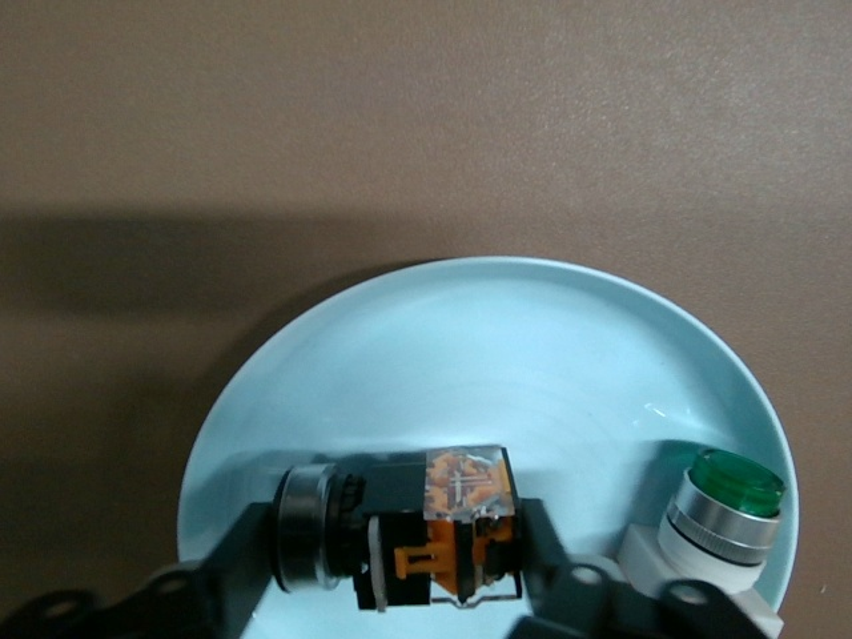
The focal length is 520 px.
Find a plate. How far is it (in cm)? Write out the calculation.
Position in the image: (561, 362)
Edges: (220, 397), (787, 444)
Span in the image = √((787 - 220)² + (444 - 397)²) = 569 px
Physical span ≈ 15.9 cm
Depth = focal length · physical span / span in the image = 520 · 15.9 / 569 = 14.5 cm
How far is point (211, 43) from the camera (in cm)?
13.2
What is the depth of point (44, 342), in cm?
15.3
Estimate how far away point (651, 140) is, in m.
0.140
